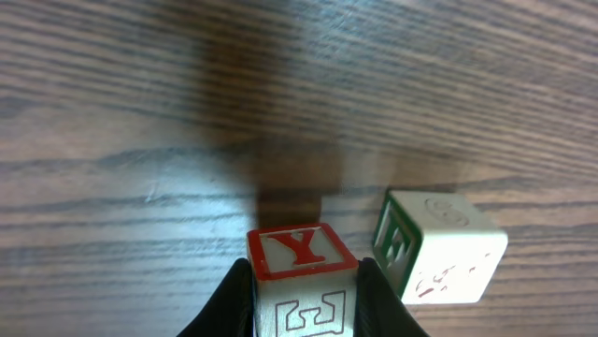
Distance of the point at (375, 310) from the lens (cm)?
6.9 centimeters

Let me know whether the point at (169, 96) is farther from the camera than 5 centimeters. Write 1 for yes and 0 for no.
1

Camera distance of the point at (153, 132) (cm)?
9.7 centimeters

What depth would a depth sensor at the camera report for the point at (540, 57) (cm)?
10.3 centimeters

Estimate the distance between the camera and the point at (192, 157). Answer in cm.
10.2 centimeters

what depth is the point at (313, 127) at
Answer in cm.
10.3 centimeters

Can you estimate how far the point at (313, 127) is from the point at (169, 96) (cm)?
4.7 centimeters

How far does the camera sit from the point at (209, 183) (cm)?
10.7 centimeters

